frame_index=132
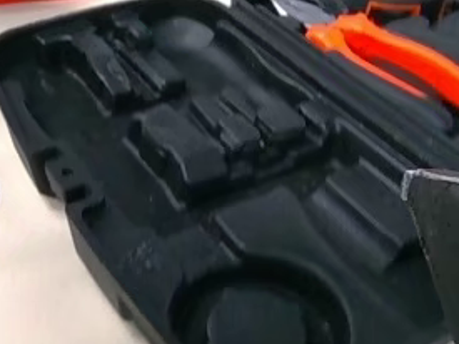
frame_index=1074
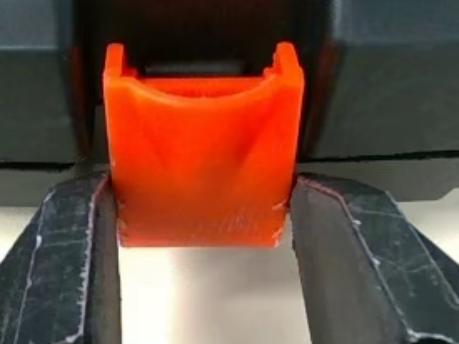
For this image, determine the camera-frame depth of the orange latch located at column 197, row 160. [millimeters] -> 100 millimetres
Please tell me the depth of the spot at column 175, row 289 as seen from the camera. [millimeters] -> 139 millimetres
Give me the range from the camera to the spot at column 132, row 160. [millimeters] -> 100 millimetres
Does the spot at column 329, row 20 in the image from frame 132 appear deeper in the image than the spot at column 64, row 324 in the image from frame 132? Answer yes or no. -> yes
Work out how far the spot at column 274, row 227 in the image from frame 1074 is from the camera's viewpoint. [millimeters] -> 115 millimetres
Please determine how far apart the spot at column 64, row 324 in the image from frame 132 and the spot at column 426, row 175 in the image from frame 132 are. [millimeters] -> 178 millimetres
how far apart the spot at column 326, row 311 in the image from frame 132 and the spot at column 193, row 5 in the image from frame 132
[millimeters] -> 207 millimetres
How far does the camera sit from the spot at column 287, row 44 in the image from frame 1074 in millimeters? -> 96 millimetres
